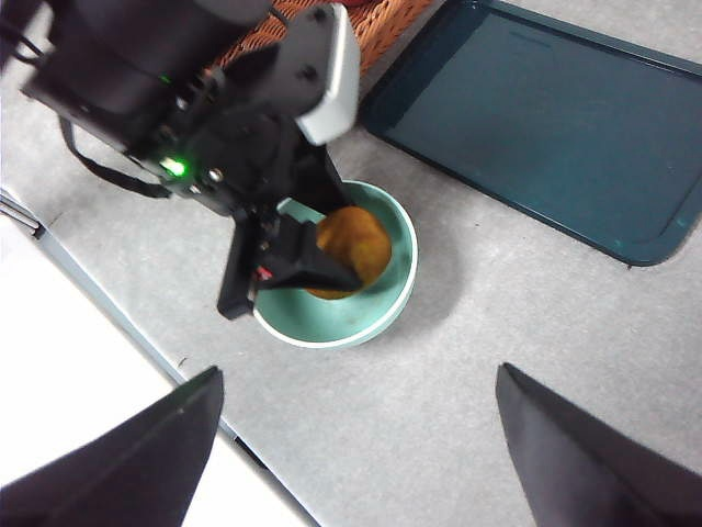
**Please estimate how far the small oval brown fruit seen at 352,235 lies ahead of the gripper tips along its pointing axis. [inches] Digits only.**
7.6

**Is the basket seen at 378,21 less than 30 inches from where the fingers end?**
yes

**Along the line the hand is pointing, how far ahead of the fingertips does the mint-teal bowl seen at 305,321 lie, in inches? Digits only.**
8.0

**Checking alignment with the mint-teal bowl seen at 305,321: does the arm go left or right?**
left

